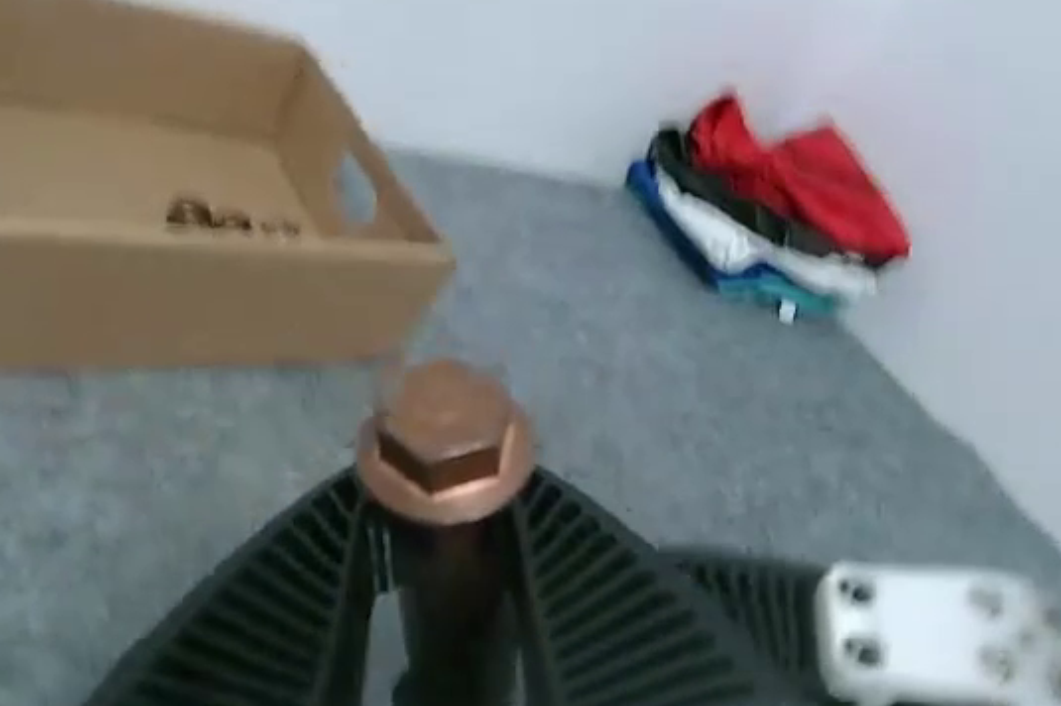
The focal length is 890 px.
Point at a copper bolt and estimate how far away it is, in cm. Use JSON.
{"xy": [445, 449], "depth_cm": 10.9}
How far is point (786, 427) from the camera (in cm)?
56.8
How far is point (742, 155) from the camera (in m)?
0.71
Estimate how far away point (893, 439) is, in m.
0.63
